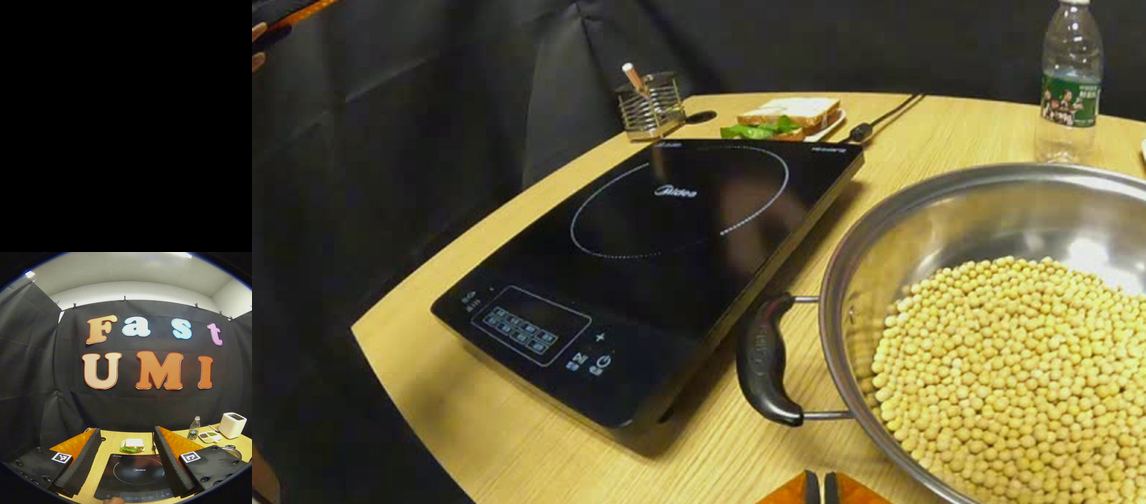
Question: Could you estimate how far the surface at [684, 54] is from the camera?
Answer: about 0.946 m

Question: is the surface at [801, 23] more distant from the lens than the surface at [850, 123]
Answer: yep

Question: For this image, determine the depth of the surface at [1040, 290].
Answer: about 0.233 m

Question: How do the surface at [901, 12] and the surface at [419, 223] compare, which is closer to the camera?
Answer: the surface at [901, 12]

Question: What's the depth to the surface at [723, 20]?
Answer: about 0.837 m

